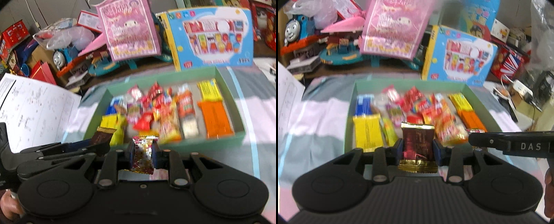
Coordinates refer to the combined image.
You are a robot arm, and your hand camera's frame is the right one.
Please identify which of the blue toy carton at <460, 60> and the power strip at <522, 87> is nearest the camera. blue toy carton
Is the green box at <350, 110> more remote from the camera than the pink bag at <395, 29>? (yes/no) No.
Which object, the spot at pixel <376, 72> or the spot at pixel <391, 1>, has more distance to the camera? spot at pixel <376, 72>
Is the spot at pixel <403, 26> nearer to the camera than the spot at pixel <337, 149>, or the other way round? spot at pixel <337, 149>
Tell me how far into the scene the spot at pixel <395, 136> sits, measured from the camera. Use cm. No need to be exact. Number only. 26
